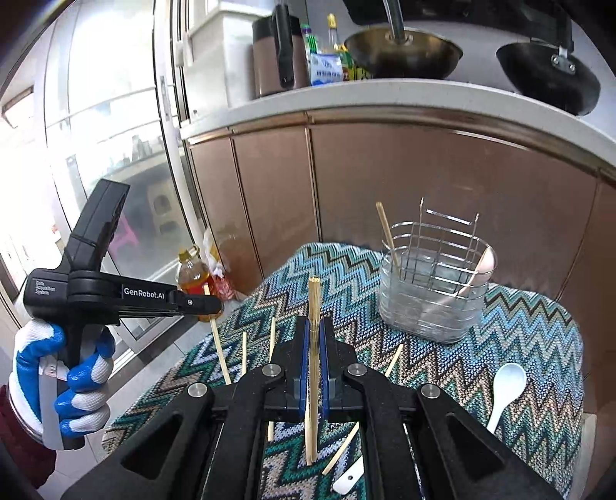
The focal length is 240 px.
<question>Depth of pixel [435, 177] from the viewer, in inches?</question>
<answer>Approximately 13.4 inches.</answer>
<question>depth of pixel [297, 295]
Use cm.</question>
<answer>Approximately 39.9 centimeters.</answer>
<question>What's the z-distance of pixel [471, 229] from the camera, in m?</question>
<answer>Approximately 0.344 meters.</answer>
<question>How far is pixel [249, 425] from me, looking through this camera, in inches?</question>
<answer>Approximately 1.9 inches.</answer>
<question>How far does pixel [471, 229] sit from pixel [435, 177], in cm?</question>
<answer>Approximately 11.1 centimeters.</answer>
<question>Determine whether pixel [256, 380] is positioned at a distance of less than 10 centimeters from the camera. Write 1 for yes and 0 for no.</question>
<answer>1</answer>
